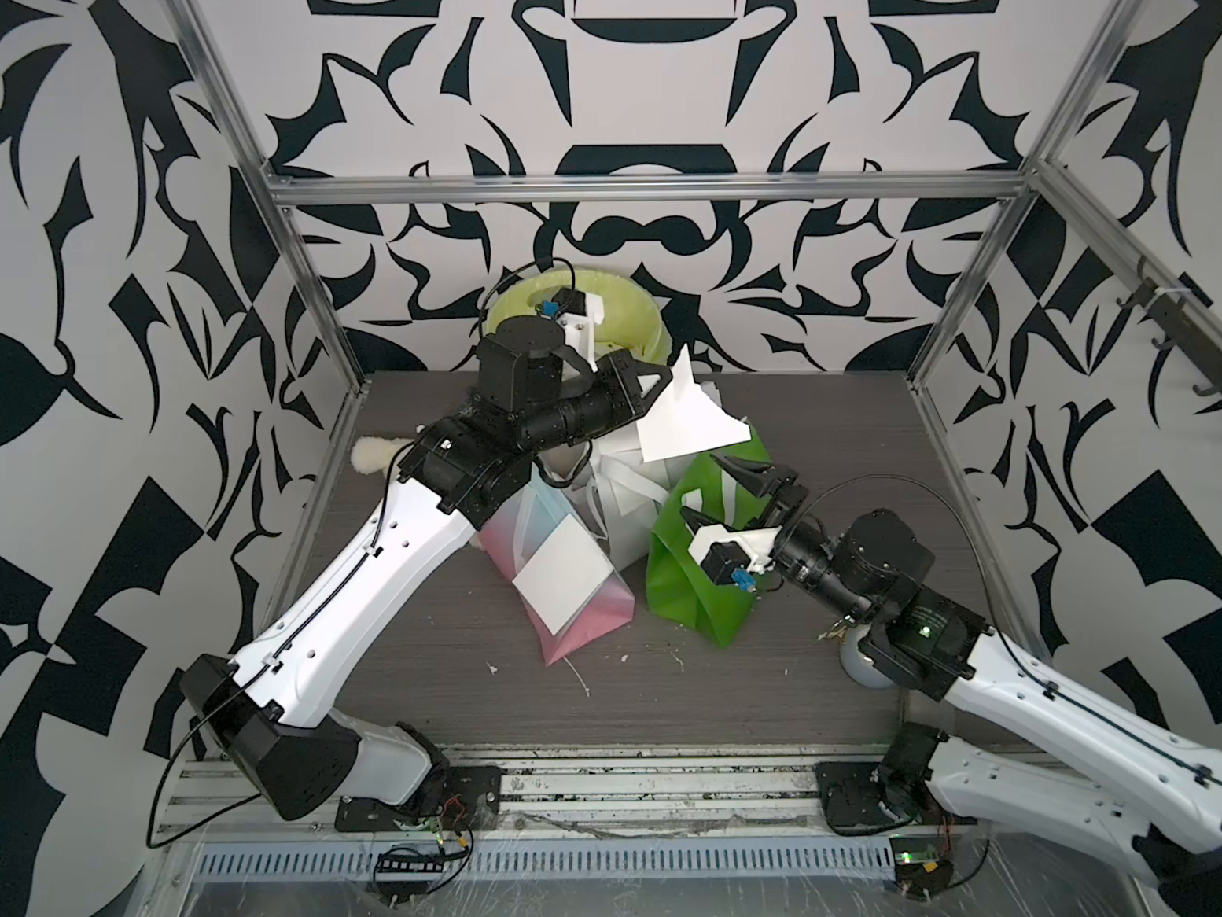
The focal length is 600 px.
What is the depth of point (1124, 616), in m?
0.681
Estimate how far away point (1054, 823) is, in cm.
53.3
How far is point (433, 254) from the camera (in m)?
1.067
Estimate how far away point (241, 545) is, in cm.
91.4
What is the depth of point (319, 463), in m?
1.165
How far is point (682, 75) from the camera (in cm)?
85.1
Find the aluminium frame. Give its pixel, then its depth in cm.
(778, 780), 76.7 cm
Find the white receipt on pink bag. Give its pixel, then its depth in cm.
(562, 575), 78.3 cm
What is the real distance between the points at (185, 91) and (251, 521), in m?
0.618
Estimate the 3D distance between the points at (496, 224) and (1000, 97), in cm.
79.7
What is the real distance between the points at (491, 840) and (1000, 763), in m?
0.574
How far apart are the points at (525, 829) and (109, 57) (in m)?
1.030
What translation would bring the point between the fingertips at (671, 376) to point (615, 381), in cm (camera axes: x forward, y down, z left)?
-8.6, 1.3, 6.1
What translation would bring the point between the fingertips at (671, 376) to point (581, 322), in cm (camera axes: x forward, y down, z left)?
-5.0, -4.9, 9.4
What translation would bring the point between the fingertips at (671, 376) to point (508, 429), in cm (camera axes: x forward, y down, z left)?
-15.4, 5.9, 14.9
